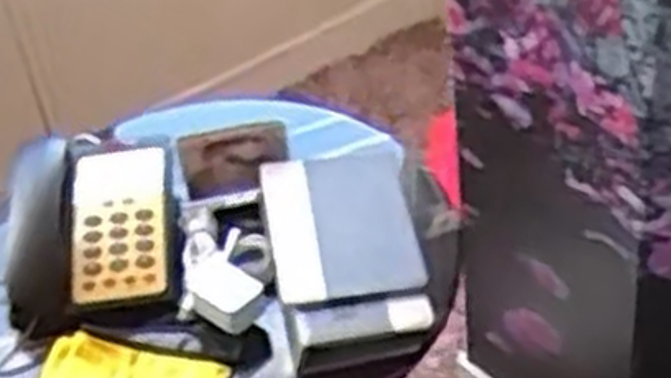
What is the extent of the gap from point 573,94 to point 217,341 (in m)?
0.419

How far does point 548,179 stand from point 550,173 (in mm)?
11

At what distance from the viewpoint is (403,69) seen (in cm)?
233.2

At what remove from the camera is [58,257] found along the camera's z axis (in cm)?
118.0

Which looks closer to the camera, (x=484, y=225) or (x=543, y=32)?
(x=543, y=32)

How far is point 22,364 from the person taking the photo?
1.129 metres

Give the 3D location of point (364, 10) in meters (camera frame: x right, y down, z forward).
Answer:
(0.060, -0.369, 2.495)

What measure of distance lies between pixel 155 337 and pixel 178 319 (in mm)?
28

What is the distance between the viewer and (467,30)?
1.284 metres

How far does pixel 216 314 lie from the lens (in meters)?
1.100

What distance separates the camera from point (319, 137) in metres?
1.292

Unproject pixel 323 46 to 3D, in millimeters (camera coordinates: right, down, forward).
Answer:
(-24, -283, 2413)

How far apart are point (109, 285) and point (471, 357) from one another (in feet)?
2.036

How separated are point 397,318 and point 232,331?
0.492ft

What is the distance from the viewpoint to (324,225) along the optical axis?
1147 mm

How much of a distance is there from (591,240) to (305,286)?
34.1 centimetres

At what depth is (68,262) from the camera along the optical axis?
117.5cm

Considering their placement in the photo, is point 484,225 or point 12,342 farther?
point 484,225

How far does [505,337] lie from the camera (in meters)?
1.524

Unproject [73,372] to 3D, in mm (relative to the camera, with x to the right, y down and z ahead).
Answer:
(-229, 161, 1082)

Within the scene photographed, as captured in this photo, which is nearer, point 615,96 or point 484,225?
point 615,96
